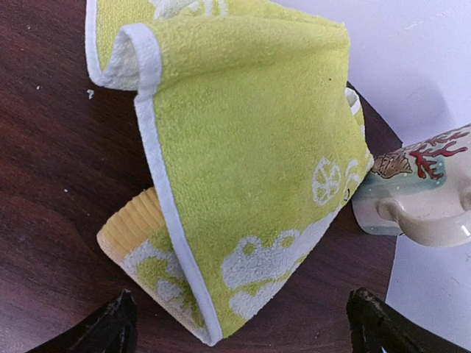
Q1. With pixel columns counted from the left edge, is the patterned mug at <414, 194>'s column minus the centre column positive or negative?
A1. positive

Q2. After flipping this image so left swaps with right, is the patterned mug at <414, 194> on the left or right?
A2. left

